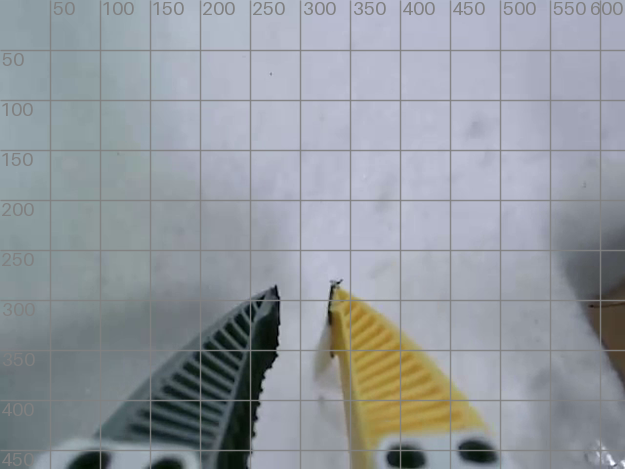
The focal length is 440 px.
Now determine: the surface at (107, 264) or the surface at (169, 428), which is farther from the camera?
The surface at (107, 264).

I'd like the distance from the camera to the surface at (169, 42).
7.1 inches.

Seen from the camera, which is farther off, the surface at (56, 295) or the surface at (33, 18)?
The surface at (33, 18).

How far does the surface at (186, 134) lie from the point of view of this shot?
6.7 inches.

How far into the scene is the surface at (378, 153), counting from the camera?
7.1 inches.

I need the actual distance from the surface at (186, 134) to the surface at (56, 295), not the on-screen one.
2.9 inches.

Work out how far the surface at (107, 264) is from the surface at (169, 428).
3.6 inches.

